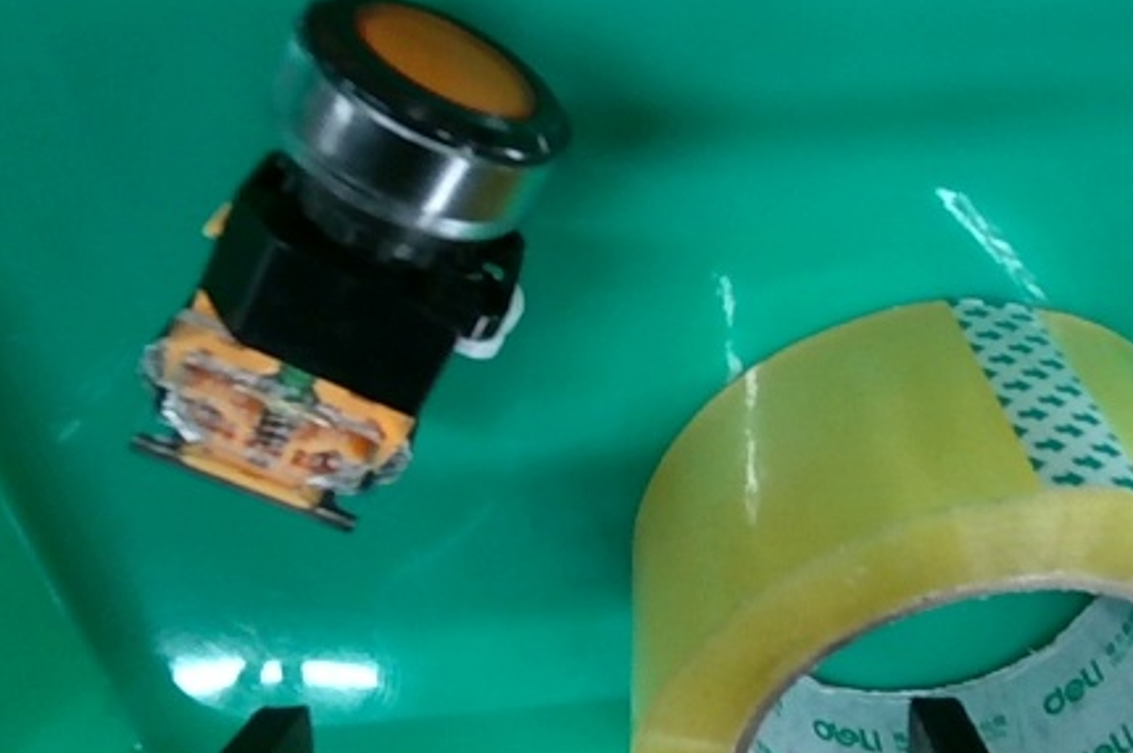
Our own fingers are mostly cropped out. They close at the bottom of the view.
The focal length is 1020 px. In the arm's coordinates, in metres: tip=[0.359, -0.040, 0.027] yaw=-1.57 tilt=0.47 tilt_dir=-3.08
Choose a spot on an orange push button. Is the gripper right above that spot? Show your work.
Orange push button: pixel (414, 117)
Where the gripper would land: (618, 577)
Offset right in the image: about -0.017 m
Offset up in the image: about 0.101 m
Image right, in the arm's axes = (cos(yaw), sin(yaw)) = (cos(-1.57), sin(-1.57)) = (0.001, -1.000)
Image up, in the arm's axes = (-sin(yaw), cos(yaw)) = (1.000, 0.001)
Move = offset right * image right + offset up * image up = -0.017 * (0.001, -1.000) + 0.101 * (1.000, 0.001) = (0.101, 0.017) m
New position = tip + move = (0.359, -0.040) + (0.101, 0.017) = (0.460, -0.023) m
Distance to move = sqrt(0.101^2 + 0.017^2) = 0.102 m
Lined up (within 0.02 m)? 0.102 >= 0.02, so no
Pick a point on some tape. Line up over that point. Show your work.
Tape: pixel (1002, 580)
Where the gripper would land: (618, 577)
Offset right in the image: about 0.053 m
Offset up in the image: about 0.041 m
Image right, in the arm's axes = (cos(yaw), sin(yaw)) = (cos(-1.57), sin(-1.57)) = (0.001, -1.000)
Image up, in the arm's axes = (-sin(yaw), cos(yaw)) = (1.000, 0.001)
Move = offset right * image right + offset up * image up = 0.053 * (0.001, -1.000) + 0.041 * (1.000, 0.001) = (0.041, -0.053) m
New position = tip + move = (0.359, -0.040) + (0.041, -0.053) = (0.400, -0.093) m
Distance to move = sqrt(0.041^2 + (-0.053)^2) = 0.067 m
Lined up to begin with (within 0.02 m)? 0.067 >= 0.02, so no
